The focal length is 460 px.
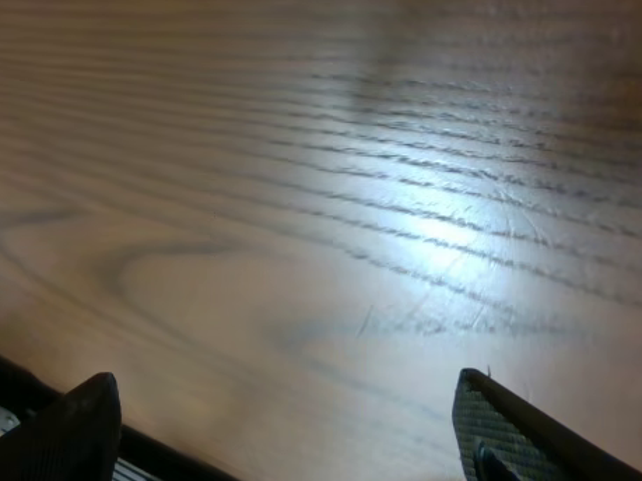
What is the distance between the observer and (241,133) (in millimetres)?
142

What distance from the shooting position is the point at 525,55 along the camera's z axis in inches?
4.02

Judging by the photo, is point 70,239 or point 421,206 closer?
point 421,206

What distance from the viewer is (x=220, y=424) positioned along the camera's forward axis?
26.0 cm

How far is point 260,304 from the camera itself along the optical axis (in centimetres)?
18.5

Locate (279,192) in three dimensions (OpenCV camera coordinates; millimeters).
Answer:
(-14, -16, 149)

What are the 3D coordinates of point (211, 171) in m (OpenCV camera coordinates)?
(-0.038, -0.024, 0.156)

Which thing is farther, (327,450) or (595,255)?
(327,450)

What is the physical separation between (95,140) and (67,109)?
0.61 inches

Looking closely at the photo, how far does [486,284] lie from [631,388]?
0.051 meters

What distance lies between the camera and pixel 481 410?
82mm

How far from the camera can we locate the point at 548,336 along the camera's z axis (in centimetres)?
13.9

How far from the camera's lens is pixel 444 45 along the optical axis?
107mm

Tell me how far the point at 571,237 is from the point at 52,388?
385 millimetres

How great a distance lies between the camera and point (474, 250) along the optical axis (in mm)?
133

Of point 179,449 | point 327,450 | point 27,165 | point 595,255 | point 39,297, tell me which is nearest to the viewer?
point 595,255

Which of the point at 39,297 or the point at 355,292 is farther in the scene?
the point at 39,297

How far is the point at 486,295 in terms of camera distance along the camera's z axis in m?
0.140

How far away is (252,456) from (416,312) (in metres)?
0.168

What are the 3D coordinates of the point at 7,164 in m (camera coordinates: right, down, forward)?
(-0.150, -0.037, 0.204)

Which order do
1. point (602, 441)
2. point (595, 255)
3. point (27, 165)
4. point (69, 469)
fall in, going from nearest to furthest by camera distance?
point (69, 469)
point (595, 255)
point (602, 441)
point (27, 165)

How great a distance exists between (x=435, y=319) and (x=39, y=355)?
0.309m
